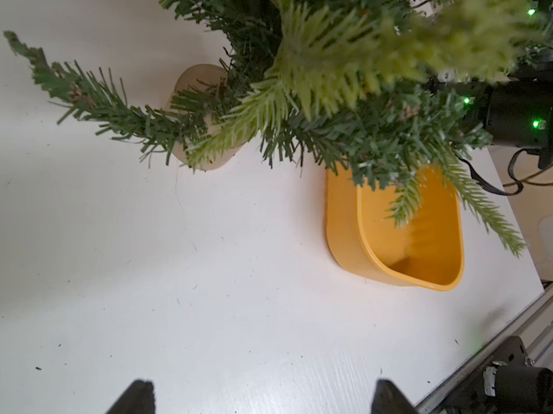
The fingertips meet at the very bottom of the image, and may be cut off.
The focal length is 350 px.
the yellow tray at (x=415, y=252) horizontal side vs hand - right
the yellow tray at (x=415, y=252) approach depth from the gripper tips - 299 mm
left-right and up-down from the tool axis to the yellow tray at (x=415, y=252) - right by 190 mm, down by 162 mm
